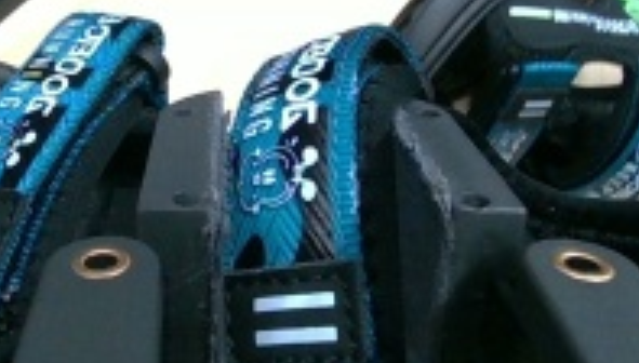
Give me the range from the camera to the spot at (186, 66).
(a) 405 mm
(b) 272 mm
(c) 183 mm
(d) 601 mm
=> b
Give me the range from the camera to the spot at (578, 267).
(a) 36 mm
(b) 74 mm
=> b
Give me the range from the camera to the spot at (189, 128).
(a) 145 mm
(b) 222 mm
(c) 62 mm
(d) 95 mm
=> d
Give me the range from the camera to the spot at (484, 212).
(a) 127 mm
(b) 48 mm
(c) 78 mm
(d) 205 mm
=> c
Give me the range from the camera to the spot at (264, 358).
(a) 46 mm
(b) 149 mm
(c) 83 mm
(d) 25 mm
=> c
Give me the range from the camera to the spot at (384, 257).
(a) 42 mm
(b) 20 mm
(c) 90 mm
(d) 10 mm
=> c
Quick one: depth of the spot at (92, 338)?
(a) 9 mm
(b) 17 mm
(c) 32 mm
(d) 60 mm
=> d
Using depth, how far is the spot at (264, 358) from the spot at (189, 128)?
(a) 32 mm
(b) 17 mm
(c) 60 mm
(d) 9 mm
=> a
